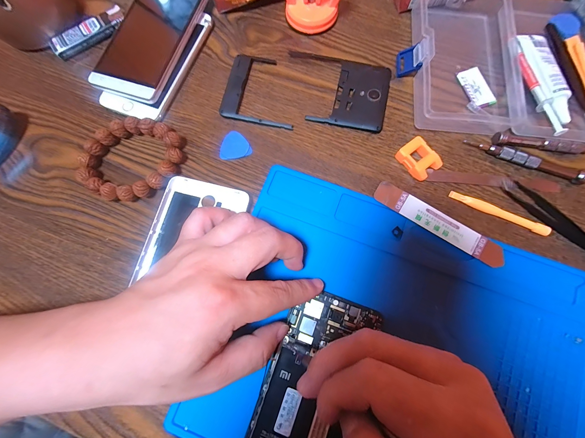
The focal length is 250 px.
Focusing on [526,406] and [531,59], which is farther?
[531,59]

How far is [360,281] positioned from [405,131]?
14.9 cm

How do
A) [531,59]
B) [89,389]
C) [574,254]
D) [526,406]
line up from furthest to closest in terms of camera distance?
[531,59] → [574,254] → [526,406] → [89,389]

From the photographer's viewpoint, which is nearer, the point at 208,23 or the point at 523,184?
the point at 523,184

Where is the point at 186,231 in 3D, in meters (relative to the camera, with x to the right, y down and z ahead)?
(-0.080, 0.010, 0.187)

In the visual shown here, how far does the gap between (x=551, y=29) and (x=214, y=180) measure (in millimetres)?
374

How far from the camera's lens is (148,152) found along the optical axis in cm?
23.8

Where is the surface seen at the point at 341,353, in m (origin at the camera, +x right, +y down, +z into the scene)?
(0.027, 0.074, 0.136)

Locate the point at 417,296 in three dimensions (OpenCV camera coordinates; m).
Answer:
(0.102, 0.064, 0.202)

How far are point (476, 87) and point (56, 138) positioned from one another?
16.33 inches

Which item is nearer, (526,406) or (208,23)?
(526,406)

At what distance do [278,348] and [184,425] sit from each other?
0.298 feet

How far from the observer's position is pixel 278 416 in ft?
0.602

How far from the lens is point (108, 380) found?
0.437 feet

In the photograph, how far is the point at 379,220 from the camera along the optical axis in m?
0.216

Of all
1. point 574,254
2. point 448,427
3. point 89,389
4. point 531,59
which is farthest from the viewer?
point 531,59

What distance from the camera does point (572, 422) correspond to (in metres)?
0.182

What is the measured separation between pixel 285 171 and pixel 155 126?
127 mm

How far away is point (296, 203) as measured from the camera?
0.222m

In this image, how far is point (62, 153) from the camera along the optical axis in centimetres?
24.0

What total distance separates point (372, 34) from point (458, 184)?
181 mm

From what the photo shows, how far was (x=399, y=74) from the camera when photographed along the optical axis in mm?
245

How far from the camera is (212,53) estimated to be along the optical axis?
0.257m
